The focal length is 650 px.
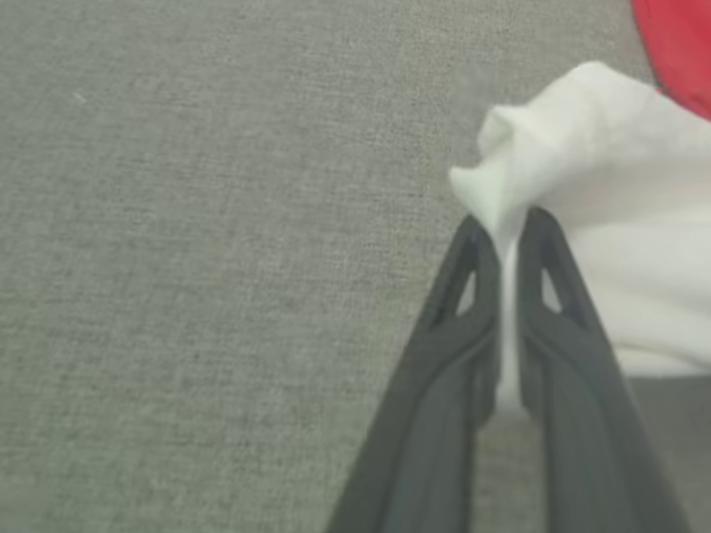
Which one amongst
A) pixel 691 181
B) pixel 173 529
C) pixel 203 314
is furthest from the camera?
pixel 203 314

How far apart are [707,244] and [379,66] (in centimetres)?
16.6

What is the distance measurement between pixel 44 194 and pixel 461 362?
167 millimetres

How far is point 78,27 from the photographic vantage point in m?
0.260

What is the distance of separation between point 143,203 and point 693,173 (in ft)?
0.505

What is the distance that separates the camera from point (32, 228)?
7.82 inches

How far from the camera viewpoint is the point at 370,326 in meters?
0.175

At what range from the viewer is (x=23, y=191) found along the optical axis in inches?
8.15

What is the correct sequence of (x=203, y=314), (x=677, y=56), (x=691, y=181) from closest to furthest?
(x=691, y=181)
(x=203, y=314)
(x=677, y=56)

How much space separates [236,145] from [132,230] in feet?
0.133

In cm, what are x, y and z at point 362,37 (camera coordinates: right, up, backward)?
(0.1, 9.0, -25.3)

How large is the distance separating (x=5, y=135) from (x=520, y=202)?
0.186 m

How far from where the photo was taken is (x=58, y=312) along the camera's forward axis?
0.183 metres

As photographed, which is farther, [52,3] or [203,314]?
[52,3]

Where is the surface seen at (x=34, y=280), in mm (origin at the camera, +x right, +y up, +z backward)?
(-79, -2, -189)

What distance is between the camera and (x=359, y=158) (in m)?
0.210

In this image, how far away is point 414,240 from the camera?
18.9 centimetres

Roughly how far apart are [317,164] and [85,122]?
0.074 metres

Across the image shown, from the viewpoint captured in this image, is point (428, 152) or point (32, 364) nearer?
point (32, 364)

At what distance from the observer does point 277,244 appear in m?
0.191

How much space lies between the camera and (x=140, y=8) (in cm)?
26.9

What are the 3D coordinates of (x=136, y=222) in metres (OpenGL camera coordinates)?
(-0.059, 0.013, -0.198)

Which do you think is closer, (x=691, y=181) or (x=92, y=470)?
(x=691, y=181)
